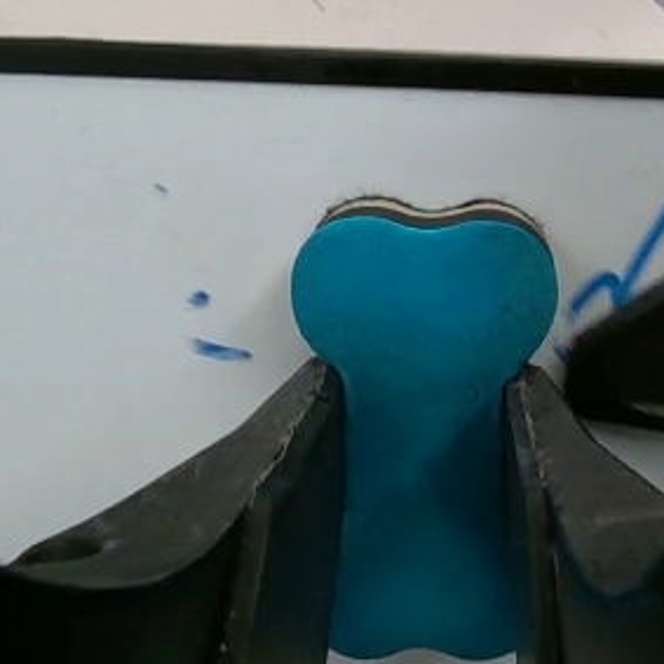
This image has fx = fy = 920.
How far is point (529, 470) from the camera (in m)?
0.10
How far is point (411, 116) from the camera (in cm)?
14.2
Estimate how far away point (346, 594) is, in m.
0.14
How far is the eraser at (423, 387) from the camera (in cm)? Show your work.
Real size ≈ 6.9 cm
Endpoints: (418, 647), (427, 211)
Apparent size = √((427 - 418)² + (647 - 211)²) = 436 px
Depth = focal length × real size / apparent size = 920 × 6.9 / 436 = 14.6 cm
